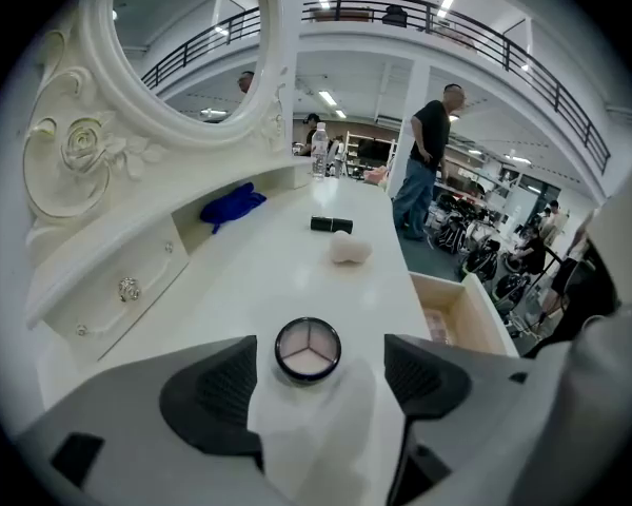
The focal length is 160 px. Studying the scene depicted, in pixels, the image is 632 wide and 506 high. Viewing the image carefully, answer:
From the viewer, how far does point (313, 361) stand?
0.10 meters

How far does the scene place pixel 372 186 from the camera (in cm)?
65.6

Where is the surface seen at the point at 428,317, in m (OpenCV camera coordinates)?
(0.248, 0.143, 0.291)

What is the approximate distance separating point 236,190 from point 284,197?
0.414 feet

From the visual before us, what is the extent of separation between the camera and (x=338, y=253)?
198 millimetres

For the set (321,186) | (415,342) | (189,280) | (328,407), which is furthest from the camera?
(321,186)

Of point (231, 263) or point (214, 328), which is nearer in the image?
point (214, 328)

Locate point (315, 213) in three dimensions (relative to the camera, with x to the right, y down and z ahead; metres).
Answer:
(-0.001, -0.086, 0.342)

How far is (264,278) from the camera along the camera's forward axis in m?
0.18

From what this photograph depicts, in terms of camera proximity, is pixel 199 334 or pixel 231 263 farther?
pixel 231 263

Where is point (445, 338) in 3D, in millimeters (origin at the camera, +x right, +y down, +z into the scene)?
(266, 177, 246)

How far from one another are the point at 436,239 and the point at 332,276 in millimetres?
2355

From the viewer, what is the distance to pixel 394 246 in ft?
0.85

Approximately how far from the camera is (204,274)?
0.18m

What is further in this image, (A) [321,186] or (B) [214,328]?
(A) [321,186]

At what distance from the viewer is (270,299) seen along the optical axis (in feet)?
0.52

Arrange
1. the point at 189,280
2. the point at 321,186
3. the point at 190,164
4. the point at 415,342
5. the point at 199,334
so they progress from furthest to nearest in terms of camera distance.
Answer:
the point at 321,186 > the point at 190,164 > the point at 189,280 > the point at 199,334 > the point at 415,342

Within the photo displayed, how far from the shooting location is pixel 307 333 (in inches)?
4.45

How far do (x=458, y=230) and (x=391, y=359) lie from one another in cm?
235.4

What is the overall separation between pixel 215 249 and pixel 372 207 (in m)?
0.38

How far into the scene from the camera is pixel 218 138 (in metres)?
0.27

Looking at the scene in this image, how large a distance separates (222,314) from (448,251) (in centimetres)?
246.8

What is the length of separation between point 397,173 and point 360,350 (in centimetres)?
260.7
